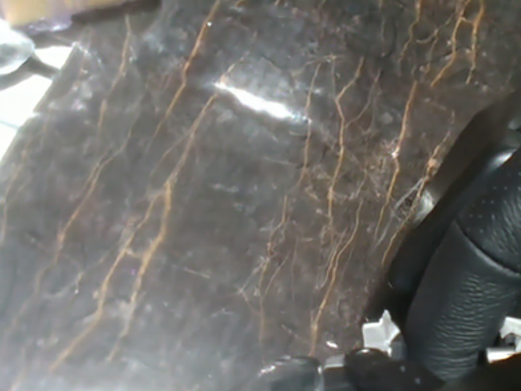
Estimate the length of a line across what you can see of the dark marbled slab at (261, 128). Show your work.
Physical size ≈ 22.7 cm
Edges: (159, 6), (380, 271)
Apparent size = √((380 − 159)² + (271 − 6)²) = 345 px
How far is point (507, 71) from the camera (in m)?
0.447
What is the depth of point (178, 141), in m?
0.365
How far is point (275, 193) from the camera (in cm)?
36.5
